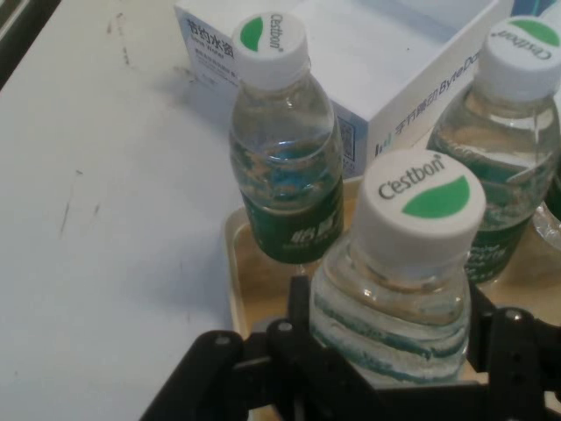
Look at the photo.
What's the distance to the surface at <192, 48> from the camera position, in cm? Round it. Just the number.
45
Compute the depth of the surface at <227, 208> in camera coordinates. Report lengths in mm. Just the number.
404
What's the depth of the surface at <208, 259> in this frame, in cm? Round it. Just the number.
38
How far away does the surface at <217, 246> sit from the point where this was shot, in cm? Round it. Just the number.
39
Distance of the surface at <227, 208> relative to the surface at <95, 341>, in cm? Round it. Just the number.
13
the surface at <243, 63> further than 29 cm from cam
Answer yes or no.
no
